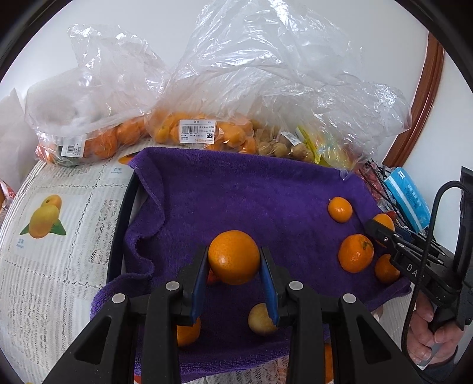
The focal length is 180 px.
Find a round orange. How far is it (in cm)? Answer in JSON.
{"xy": [233, 253], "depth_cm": 9.7}
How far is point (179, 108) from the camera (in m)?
0.211
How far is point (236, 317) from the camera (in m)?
0.122
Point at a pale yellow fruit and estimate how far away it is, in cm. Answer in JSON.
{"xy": [260, 322], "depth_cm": 10.6}
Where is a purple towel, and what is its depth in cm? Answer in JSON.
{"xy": [202, 193], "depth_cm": 20.1}
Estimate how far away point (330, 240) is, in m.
0.196
